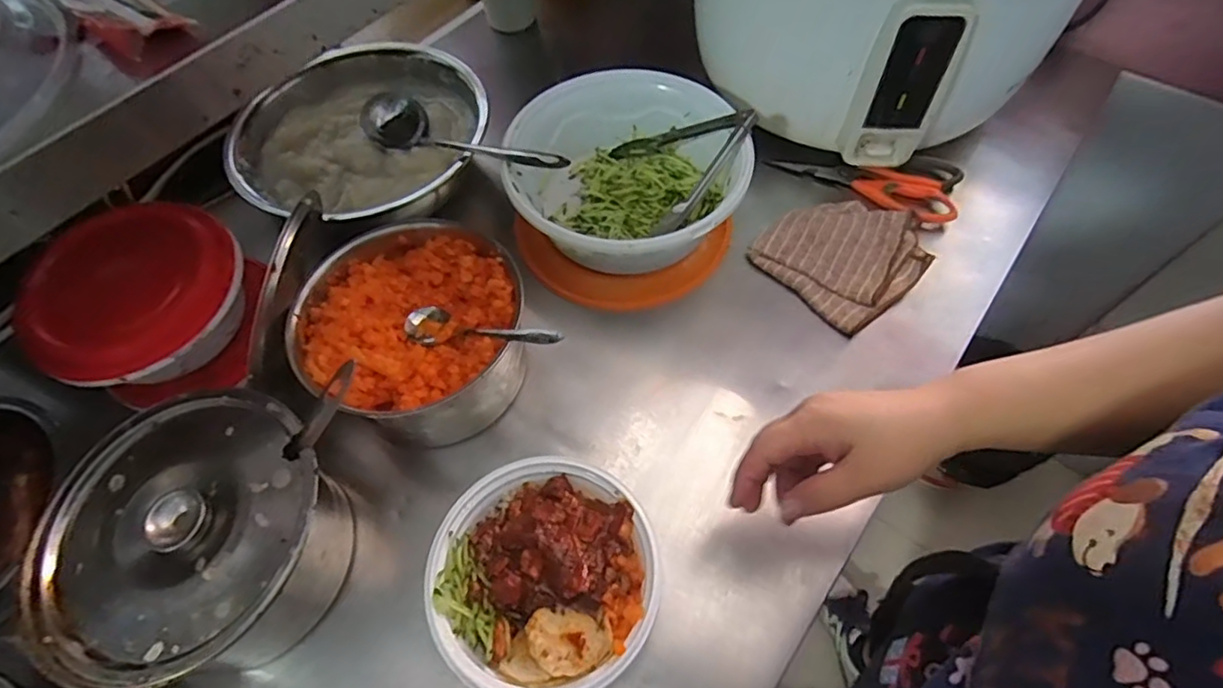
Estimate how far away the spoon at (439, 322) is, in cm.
48.7
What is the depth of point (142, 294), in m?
0.473
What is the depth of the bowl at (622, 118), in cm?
62.1
